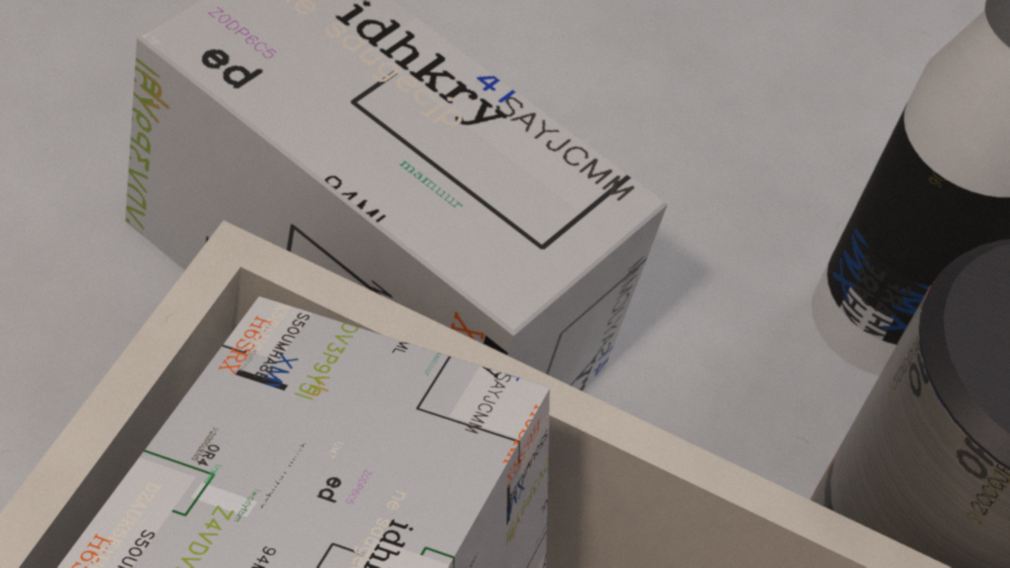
What's the as-the-crow-flies distance from the box located at [387, 173] to the spot at [80, 74]? 14.4 centimeters
i need the depth for the spot at [834, 521] 44.8 centimeters
camera to the box located at [387, 173] distance pls 49.0 centimeters
